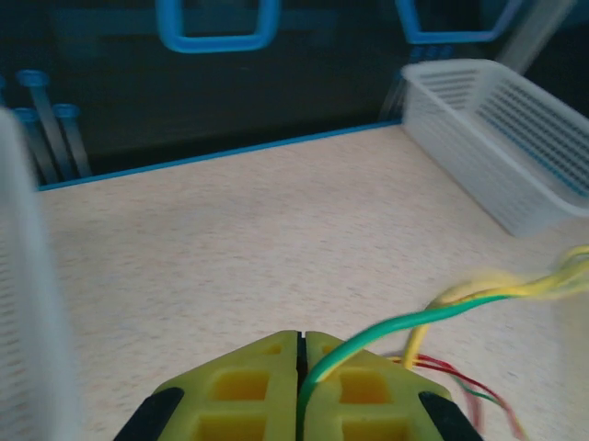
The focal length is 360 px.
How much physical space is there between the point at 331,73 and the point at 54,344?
0.479m

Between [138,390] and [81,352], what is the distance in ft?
0.205

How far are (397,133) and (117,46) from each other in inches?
18.15

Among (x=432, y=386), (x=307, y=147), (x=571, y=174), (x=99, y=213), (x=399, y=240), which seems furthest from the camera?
(x=571, y=174)

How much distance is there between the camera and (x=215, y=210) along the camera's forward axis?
0.447 meters

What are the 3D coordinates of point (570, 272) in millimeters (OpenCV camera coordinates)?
(388, 74, 499)

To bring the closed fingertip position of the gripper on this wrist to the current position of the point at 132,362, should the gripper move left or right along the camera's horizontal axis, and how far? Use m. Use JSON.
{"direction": "left", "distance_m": 0.145}

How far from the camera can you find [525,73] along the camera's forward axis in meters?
0.708

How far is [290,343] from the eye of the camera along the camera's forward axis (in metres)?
0.082

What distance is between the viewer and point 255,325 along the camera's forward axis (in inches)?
14.24

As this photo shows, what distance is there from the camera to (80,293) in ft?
1.137

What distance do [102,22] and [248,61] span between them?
0.168 meters

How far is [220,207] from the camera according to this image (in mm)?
453

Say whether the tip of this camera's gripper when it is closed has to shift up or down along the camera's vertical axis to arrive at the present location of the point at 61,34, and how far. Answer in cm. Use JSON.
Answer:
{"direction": "up", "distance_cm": 20.9}

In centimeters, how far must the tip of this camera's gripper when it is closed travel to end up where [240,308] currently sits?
28.9

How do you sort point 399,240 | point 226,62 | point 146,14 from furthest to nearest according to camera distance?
1. point 399,240
2. point 226,62
3. point 146,14

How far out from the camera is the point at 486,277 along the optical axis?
46.4cm

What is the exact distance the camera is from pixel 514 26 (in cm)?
66.4

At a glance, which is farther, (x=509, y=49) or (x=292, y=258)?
(x=509, y=49)

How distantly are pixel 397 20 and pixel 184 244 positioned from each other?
438 millimetres

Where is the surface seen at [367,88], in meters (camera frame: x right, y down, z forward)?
(0.122, -0.220, 0.598)

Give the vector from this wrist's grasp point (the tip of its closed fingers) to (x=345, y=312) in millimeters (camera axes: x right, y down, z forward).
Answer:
(55, 67, 298)

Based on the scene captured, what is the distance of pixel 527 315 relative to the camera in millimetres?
437

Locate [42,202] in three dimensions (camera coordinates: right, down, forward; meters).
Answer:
(-0.287, -0.020, 0.404)

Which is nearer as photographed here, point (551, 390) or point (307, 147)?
point (551, 390)

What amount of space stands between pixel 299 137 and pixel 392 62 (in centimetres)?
19.3

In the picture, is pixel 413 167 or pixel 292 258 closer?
pixel 292 258
